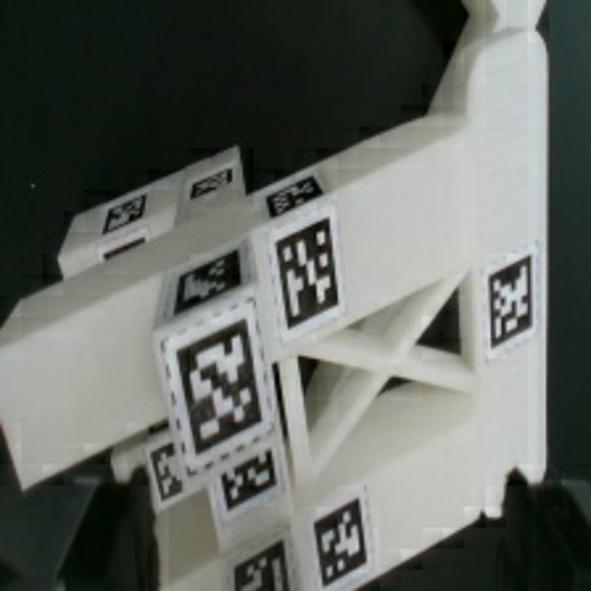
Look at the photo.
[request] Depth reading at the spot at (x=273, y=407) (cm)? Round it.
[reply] 12 centimeters
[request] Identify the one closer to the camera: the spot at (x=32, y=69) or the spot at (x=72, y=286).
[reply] the spot at (x=72, y=286)
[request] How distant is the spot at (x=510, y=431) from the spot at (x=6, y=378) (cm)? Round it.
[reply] 20 centimeters
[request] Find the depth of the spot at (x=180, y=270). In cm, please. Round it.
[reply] 13 centimeters
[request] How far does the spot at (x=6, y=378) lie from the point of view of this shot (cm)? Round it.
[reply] 14 centimeters
